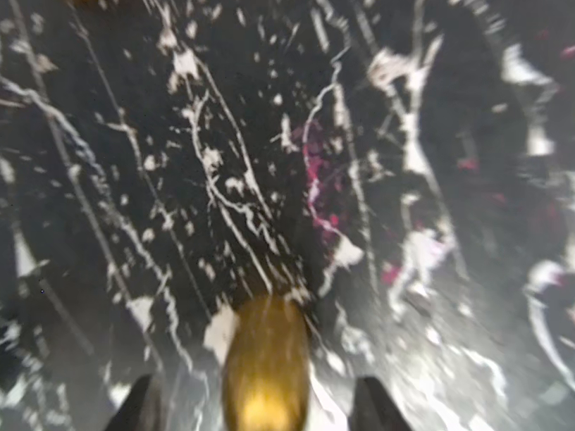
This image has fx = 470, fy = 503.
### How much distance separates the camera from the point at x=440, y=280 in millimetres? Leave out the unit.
121

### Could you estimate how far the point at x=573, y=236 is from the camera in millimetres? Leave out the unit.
119

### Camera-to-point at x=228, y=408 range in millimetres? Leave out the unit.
96

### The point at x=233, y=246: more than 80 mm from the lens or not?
yes

